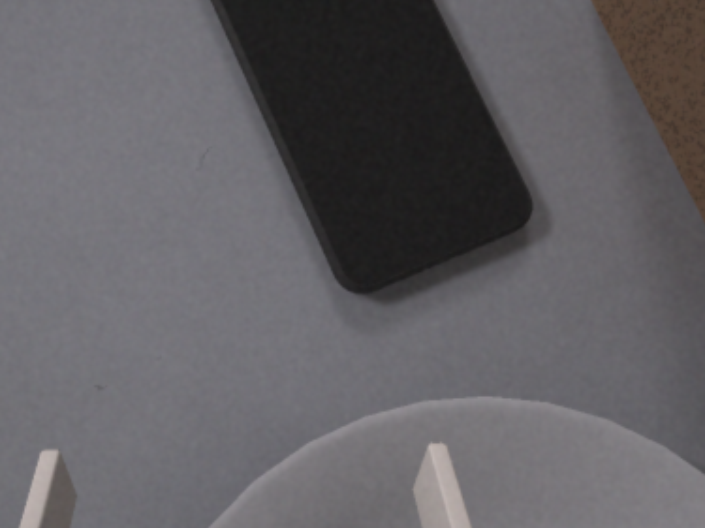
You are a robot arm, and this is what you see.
Of the two, the spot at pixel (6, 512) and the phone at pixel (358, 77), which one is farther back?
=> I think the phone at pixel (358, 77).
What's the 3D distance the spot at pixel (422, 433) to the phone at pixel (358, 77)?
=> I get 0.120 m.
What's the distance from my viewpoint to the spot at pixel (527, 508)?
=> Approximately 0.189 m.
